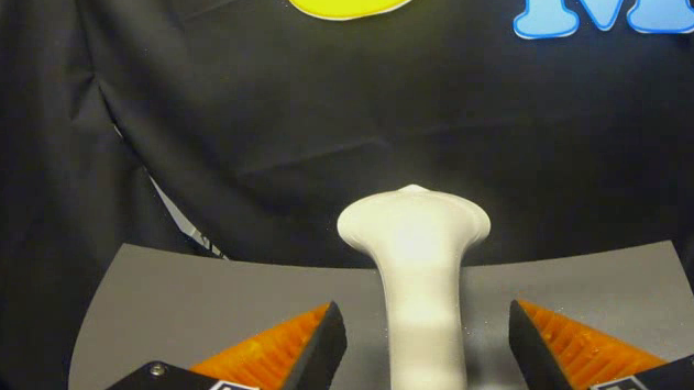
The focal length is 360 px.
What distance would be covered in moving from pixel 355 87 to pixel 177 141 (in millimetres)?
412

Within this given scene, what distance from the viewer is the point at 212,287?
10.59 inches

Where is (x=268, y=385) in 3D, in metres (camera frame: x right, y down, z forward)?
(-0.030, 0.073, 0.100)

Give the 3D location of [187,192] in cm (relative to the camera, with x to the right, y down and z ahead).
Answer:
(-38.5, 0.7, 78.7)

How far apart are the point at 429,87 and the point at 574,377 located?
1.823ft

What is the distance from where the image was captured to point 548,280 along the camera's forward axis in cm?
18.8

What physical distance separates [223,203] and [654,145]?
93.7 cm

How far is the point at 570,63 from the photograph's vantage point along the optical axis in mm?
452

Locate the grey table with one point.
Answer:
[172,298]

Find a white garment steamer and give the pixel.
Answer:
(420, 320)

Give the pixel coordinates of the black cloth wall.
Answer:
(414,111)

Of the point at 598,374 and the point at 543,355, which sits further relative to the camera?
the point at 543,355

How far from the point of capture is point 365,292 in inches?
9.07

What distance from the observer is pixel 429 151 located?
0.640 metres

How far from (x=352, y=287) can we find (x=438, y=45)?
1.510ft

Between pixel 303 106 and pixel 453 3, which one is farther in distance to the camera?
pixel 303 106

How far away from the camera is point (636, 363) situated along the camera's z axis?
74 millimetres

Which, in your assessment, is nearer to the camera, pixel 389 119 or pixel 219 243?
pixel 389 119

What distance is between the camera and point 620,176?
548 millimetres

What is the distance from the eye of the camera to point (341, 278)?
0.243m
